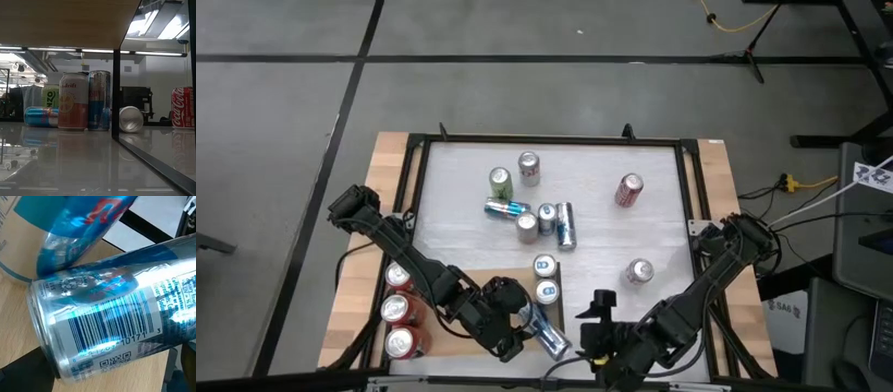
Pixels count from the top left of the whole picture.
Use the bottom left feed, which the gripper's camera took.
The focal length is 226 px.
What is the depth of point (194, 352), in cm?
9.0
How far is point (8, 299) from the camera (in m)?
0.127
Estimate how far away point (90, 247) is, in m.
0.094
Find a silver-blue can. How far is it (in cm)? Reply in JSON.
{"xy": [164, 302], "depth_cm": 8.7}
